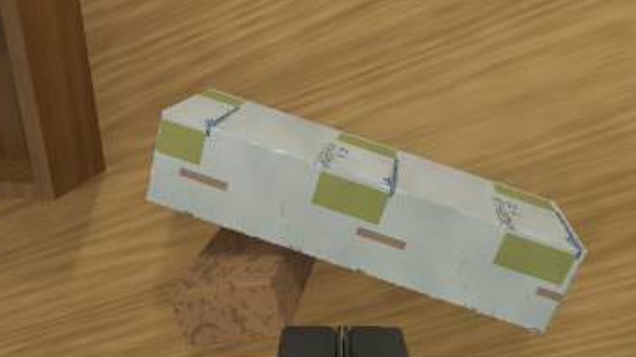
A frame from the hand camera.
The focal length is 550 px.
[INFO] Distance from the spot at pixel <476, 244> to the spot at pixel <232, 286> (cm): 9.2 centimetres
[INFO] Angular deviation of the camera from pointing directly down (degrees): 21 deg
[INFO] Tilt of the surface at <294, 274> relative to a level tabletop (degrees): 90 deg
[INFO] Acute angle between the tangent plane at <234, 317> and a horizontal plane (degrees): 0 deg
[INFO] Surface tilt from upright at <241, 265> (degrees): 0 deg
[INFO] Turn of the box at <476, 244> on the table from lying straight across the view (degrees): 16 deg
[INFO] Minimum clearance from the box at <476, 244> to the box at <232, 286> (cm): 0.5 centimetres
